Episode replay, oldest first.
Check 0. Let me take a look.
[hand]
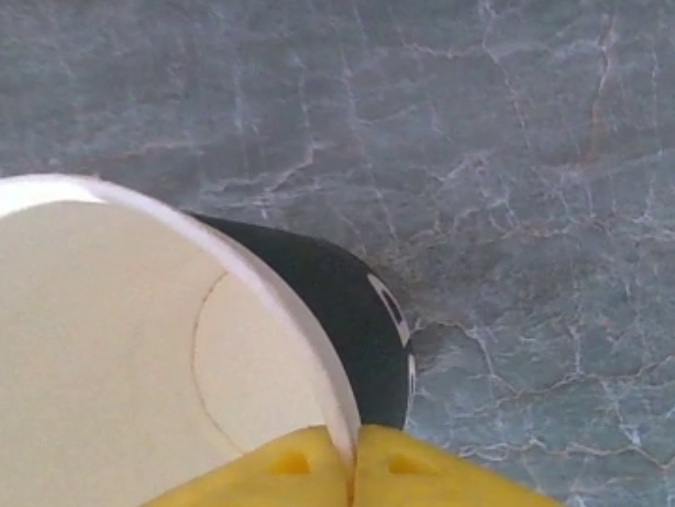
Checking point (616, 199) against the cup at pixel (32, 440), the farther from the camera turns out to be point (616, 199).
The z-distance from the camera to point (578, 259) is 195 mm.
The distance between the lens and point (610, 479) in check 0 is 196 mm.
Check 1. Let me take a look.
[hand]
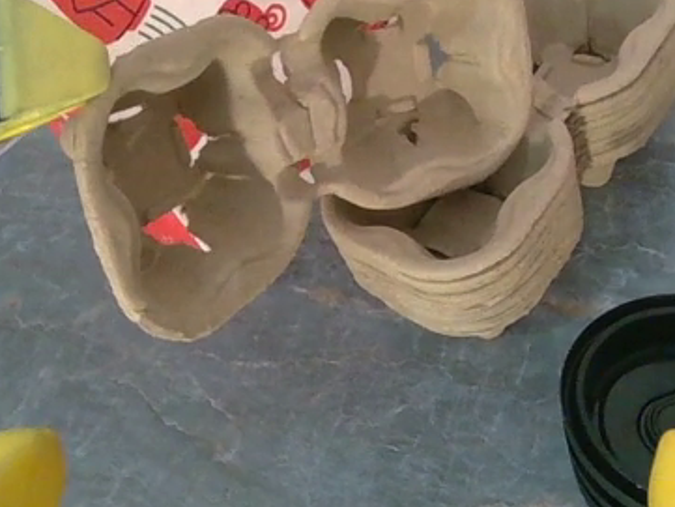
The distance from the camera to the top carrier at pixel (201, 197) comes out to 275 mm.
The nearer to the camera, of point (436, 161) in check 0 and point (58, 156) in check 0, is point (436, 161) in check 0.
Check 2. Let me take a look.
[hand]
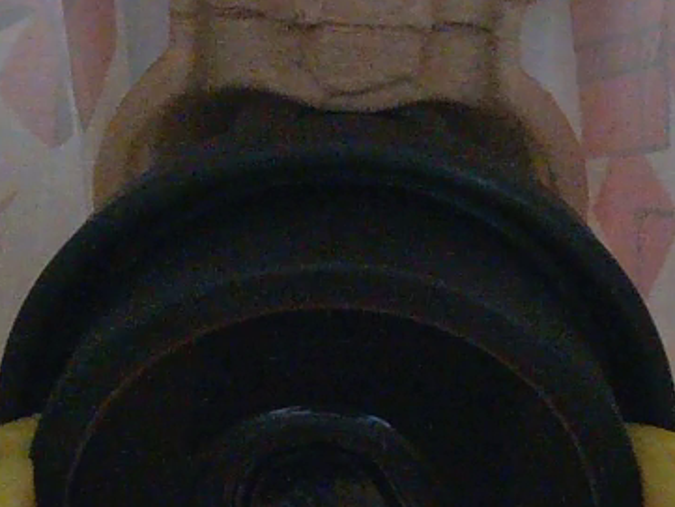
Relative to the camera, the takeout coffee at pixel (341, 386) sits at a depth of 77 mm.
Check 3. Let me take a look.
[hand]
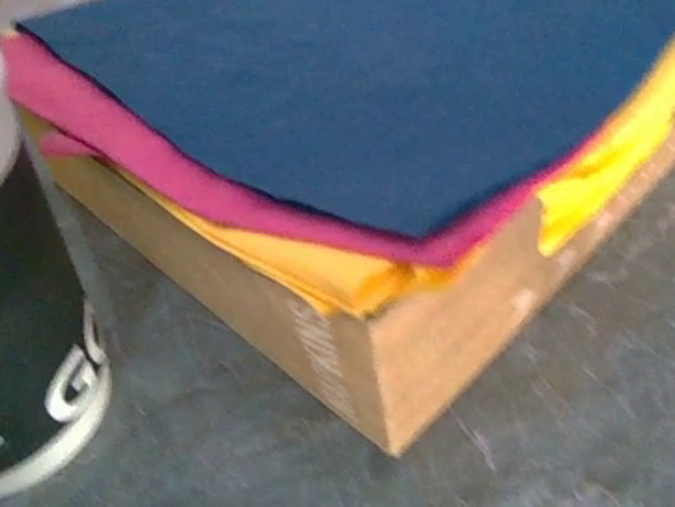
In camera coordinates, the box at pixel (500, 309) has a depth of 206 mm.
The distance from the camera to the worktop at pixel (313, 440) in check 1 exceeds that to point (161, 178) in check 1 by 113 mm.
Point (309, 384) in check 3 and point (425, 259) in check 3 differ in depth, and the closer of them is point (425, 259) in check 3.
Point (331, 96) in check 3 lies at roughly 219 mm from the camera.
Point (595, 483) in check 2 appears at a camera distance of 76 mm.
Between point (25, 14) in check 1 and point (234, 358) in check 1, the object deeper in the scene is point (234, 358) in check 1.
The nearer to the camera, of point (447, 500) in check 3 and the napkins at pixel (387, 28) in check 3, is point (447, 500) in check 3.
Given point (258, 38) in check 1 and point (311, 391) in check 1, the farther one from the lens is point (311, 391) in check 1.
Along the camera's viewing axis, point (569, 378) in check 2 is 72 mm out.
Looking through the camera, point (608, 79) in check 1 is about 328 mm away.
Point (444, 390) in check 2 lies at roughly 77 mm from the camera.
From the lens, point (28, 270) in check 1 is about 534 mm away.
